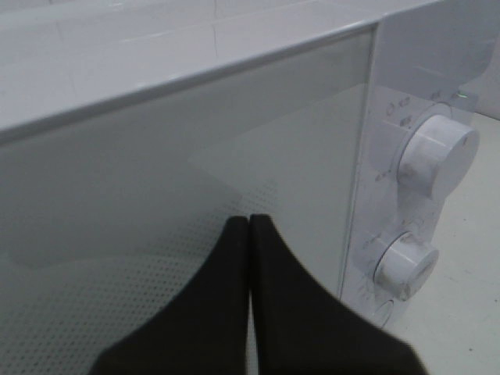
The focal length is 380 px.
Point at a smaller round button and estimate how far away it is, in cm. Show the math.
Position in the image: (405, 267)
Opposite edges: (389, 291), (422, 241)
Span in pixels = √((422 − 389)² + (291 − 241)²) = 60 px
Real span ≈ 3.4 cm
Distance = focal length × real span ÷ span in pixels = 380 × 3.4 ÷ 60 = 21.5 cm
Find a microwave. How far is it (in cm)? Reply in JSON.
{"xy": [160, 120], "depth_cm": 9.5}
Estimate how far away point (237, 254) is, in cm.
9.3
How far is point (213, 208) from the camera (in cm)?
11.8
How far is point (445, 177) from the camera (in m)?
0.176
